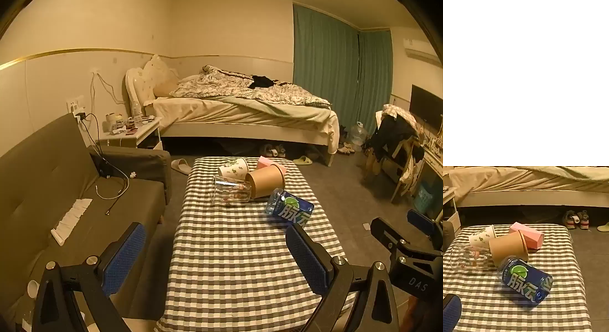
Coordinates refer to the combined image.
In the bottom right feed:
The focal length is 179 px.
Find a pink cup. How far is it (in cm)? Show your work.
Pixel: (529, 235)
Edges: (509, 228), (542, 243)
Size in the image = sqrt((542 - 509)^2 + (243 - 228)^2) = 36 px
Real size: about 10.7 cm
Depth = focal length * real size / size in the image = 179 * 10.7 / 36 = 53.2 cm
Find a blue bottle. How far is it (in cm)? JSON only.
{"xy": [526, 279], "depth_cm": 34.9}
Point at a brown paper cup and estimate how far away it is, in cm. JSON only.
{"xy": [509, 247], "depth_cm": 43.8}
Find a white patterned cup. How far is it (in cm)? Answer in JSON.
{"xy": [481, 235], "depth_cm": 50.2}
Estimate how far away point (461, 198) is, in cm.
152.4
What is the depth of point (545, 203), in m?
1.546
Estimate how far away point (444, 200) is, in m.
1.280
